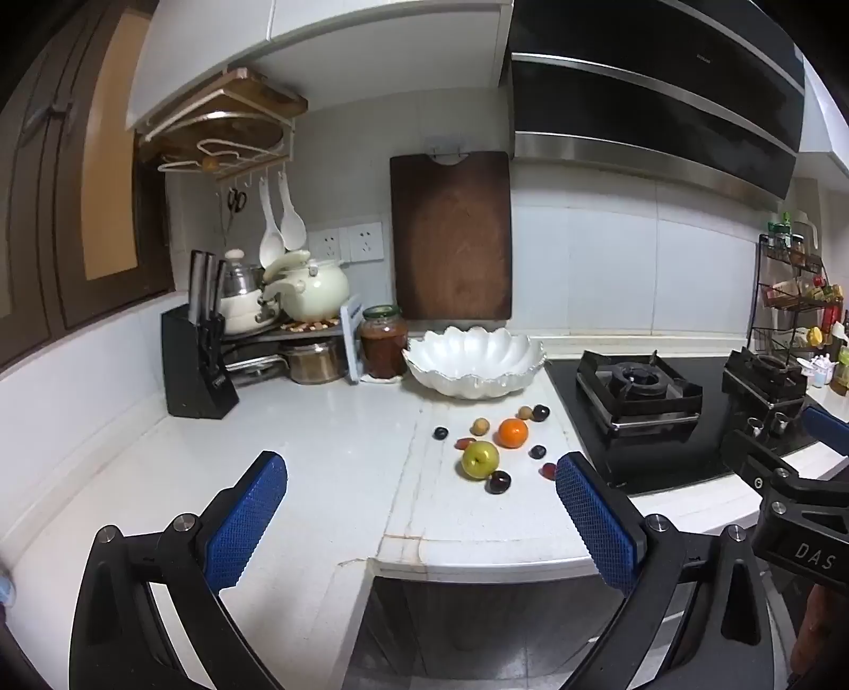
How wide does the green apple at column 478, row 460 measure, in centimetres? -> I'd put it at 4.6 cm.
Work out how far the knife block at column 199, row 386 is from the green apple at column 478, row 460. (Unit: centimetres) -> The distance is about 53.1 cm.
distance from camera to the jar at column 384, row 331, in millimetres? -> Approximately 654 mm.
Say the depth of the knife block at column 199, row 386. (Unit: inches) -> About 20.9 in.
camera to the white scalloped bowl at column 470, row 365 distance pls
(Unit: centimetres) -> The white scalloped bowl at column 470, row 365 sits about 71.8 cm away.
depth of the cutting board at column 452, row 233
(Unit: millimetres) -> It's 682 mm away.
